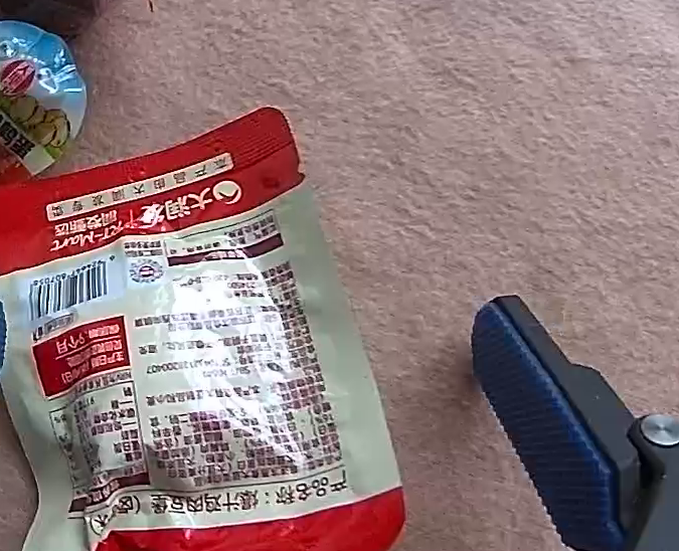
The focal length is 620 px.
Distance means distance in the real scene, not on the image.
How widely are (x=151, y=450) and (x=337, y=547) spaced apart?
0.117 feet

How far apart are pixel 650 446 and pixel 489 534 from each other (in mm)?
46

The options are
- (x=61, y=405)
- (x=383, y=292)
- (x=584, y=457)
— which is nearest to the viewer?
(x=584, y=457)

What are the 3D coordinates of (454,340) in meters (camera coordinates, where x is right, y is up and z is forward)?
(0.024, -0.014, 0.127)

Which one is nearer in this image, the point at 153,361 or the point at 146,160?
the point at 153,361

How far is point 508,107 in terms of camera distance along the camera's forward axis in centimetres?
14.1

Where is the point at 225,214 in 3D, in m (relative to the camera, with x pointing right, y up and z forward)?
(-0.025, 0.013, 0.133)

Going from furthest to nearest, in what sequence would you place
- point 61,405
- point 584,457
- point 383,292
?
point 383,292
point 61,405
point 584,457

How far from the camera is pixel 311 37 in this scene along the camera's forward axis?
147 millimetres

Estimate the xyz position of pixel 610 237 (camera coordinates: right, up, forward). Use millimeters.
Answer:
(62, 6, 132)

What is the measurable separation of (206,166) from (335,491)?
7.7 centimetres

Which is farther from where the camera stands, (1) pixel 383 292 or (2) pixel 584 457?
(1) pixel 383 292

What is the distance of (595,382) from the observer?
91mm

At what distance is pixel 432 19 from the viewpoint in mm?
149

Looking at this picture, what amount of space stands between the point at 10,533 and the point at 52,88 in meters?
0.10

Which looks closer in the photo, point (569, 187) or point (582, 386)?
point (582, 386)

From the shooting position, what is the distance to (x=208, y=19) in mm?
149

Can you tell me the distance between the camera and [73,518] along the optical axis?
99 millimetres

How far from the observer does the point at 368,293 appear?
0.423 feet

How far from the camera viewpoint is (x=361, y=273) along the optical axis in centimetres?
13.0

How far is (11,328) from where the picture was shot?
0.12 meters

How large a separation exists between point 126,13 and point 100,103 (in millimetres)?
29
